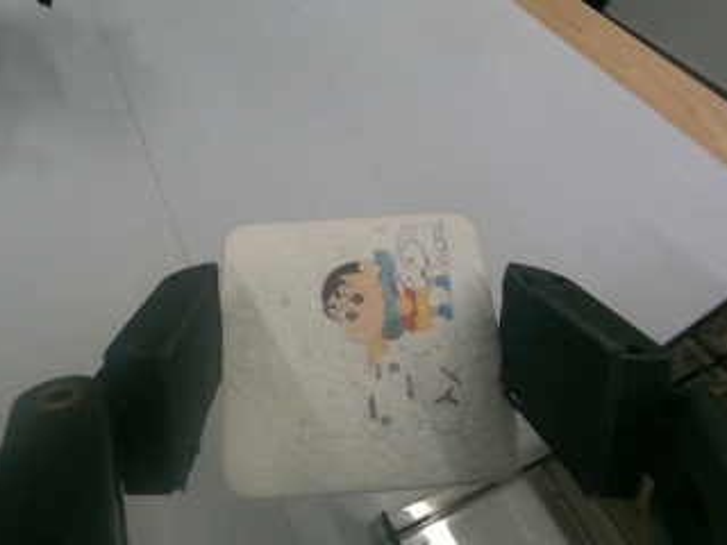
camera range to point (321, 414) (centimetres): 8
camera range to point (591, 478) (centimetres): 7
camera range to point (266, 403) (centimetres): 8
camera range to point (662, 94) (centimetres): 37
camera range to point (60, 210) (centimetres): 22
